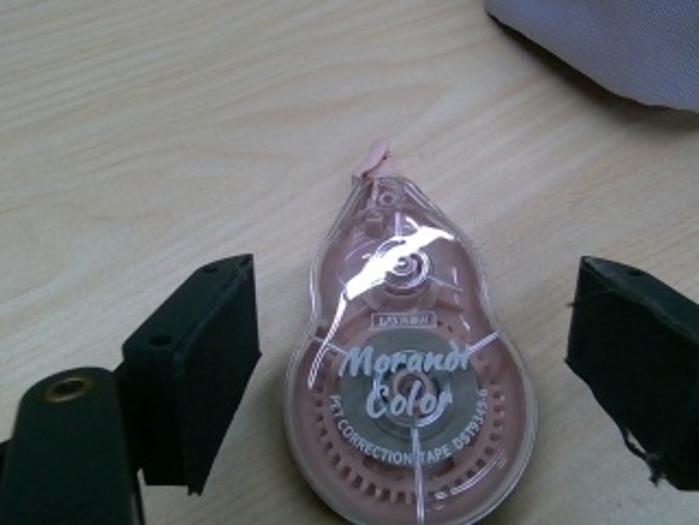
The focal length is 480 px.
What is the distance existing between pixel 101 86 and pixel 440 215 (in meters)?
0.123

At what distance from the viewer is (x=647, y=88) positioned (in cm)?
13.0

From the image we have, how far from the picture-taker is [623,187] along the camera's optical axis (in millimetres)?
137

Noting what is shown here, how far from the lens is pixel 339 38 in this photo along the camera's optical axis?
172 mm

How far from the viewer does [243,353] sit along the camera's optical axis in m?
0.091

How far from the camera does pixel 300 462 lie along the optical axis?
98 mm

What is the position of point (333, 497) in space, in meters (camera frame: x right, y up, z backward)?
(-0.003, -0.047, -0.095)

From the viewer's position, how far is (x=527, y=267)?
0.125 meters

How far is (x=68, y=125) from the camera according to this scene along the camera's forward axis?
0.155 meters

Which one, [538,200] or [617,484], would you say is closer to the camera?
[617,484]

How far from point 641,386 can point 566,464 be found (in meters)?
0.038

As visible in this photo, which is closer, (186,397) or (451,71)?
(186,397)

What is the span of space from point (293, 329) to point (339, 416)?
31 mm

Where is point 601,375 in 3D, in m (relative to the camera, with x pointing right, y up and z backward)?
(0.046, -0.020, -0.083)

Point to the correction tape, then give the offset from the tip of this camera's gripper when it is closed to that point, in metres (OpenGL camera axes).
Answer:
[411, 379], offset (-0.003, -0.016, 0.018)

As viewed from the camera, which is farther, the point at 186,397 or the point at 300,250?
the point at 300,250

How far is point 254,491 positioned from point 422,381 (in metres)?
0.043

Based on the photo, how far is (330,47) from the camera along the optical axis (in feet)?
0.556
